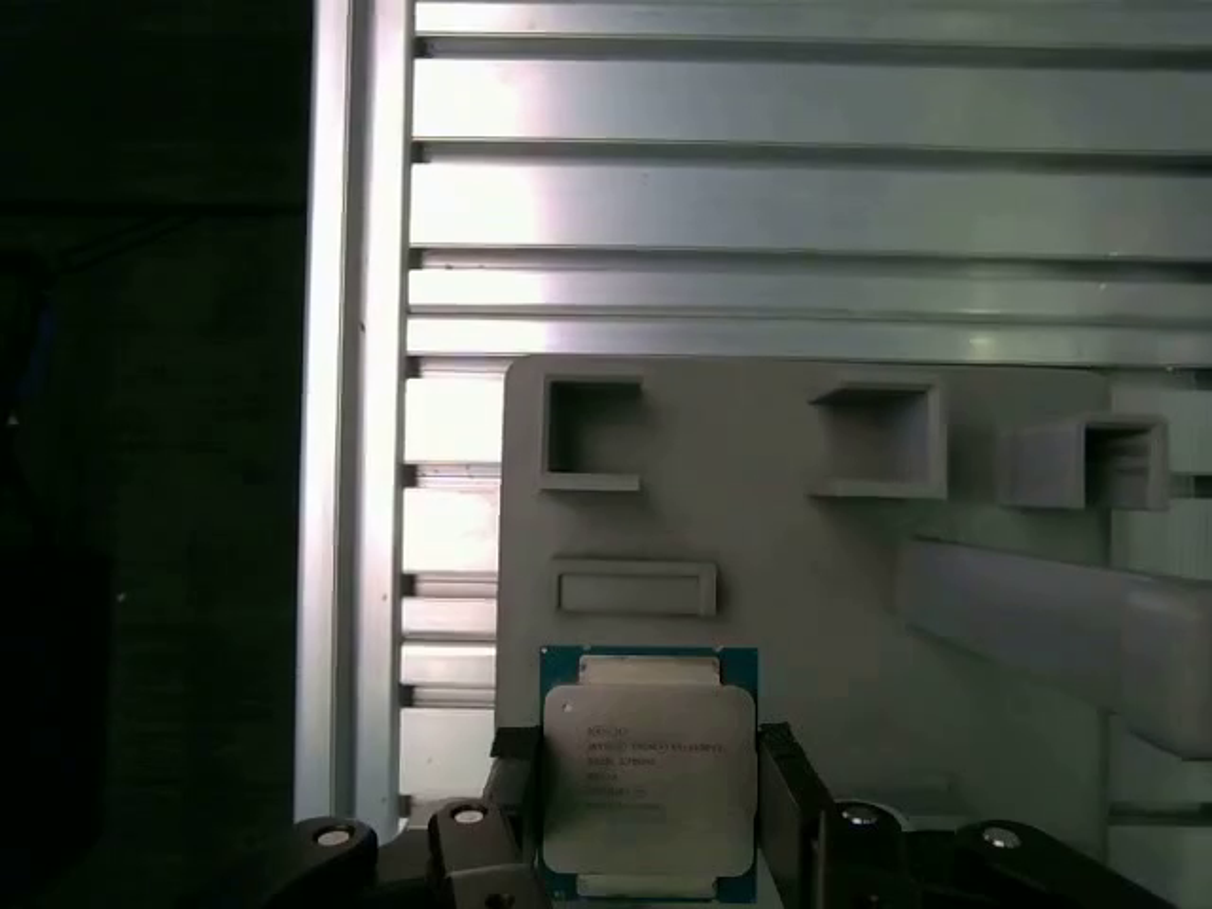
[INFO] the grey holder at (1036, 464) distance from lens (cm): 25
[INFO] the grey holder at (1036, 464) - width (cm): 3
